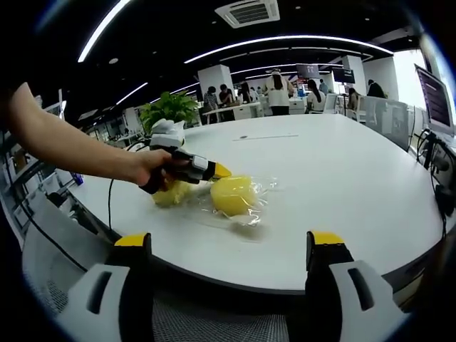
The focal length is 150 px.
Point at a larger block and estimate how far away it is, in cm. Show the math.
Position in the image: (235, 193)
Edge pixels: (211, 199), (257, 193)
Size in the image = √((257 − 211)² + (199 − 193)²) = 46 px
Actual size ≈ 8.3 cm
Distance = focal length × actual size ÷ size in the image = 150 × 8.3 ÷ 46 = 27.1 cm
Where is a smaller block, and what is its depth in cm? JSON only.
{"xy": [171, 193], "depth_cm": 30.9}
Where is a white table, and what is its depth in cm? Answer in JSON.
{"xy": [341, 178], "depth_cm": 26.3}
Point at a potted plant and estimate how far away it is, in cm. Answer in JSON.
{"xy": [171, 107], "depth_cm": 76.3}
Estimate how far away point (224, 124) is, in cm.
116.9
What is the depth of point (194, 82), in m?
5.454
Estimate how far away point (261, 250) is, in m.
0.177
